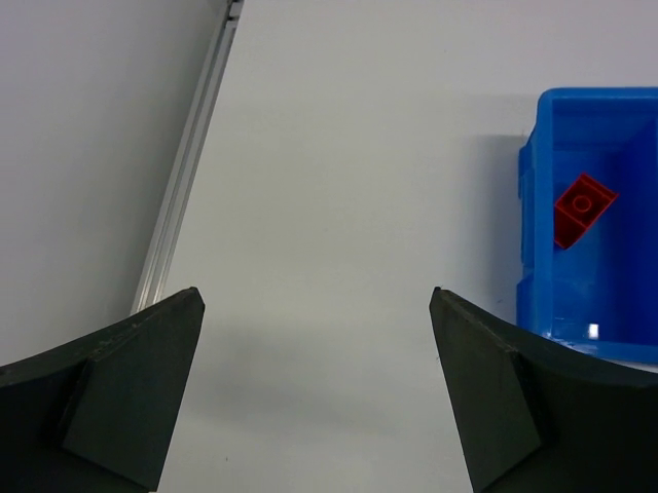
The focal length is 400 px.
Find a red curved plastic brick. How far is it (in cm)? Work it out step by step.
Position in the image: (586, 199)
Opposite edges: (561, 195), (592, 224)
Span in pixels = √((592 − 561)² + (224 − 195)²) = 42 px
True span ≈ 3.2 cm
Distance from the camera = focal length × true span / span in pixels = 400 × 3.2 / 42 = 30.5 cm
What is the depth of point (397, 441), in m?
0.333
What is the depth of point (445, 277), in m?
0.362
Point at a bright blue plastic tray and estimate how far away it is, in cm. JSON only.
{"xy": [588, 295], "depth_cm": 33.3}
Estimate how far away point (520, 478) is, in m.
0.081
